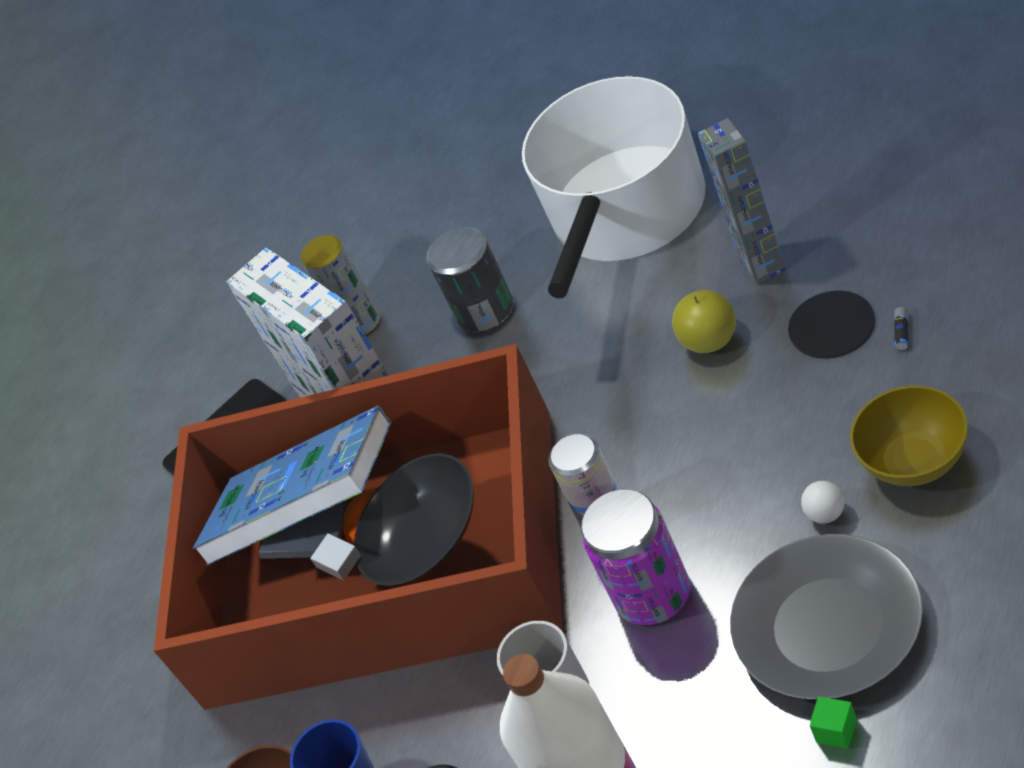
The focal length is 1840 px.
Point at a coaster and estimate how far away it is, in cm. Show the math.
Location: (831, 324)
Edge pixels: (789, 335), (873, 314)
Size in pixels = sqrt((873 - 789)**2 + (335 - 314)**2) = 87 px
True size ~ 9.4 cm
Depth = focal length * true size / size in pixels = 1840 * 9.4 / 87 = 198.8 cm
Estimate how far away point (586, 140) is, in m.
2.292
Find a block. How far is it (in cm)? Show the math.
Location: (833, 722)
Edge pixels: (828, 744), (837, 700)
Size in pixels = sqrt((837 - 828)**2 + (744 - 700)**2) = 45 px
True size ~ 4.2 cm
Depth = focal length * true size / size in pixels = 1840 * 4.2 / 45 = 171.7 cm
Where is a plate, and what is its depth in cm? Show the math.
Location: (826, 616)
Edge pixels: (730, 616), (921, 616)
Size in pixels = 921 - 730 = 191 px
True size ~ 18.4 cm
Depth = focal length * true size / size in pixels = 1840 * 18.4 / 191 = 177.3 cm
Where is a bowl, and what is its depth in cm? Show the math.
Location: (909, 435)
Edge pixels: (850, 436), (966, 436)
Size in pixels = 966 - 850 = 116 px
True size ~ 11.5 cm
Depth = focal length * true size / size in pixels = 1840 * 11.5 / 116 = 182.4 cm
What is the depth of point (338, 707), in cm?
190.5
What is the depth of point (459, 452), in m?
2.074
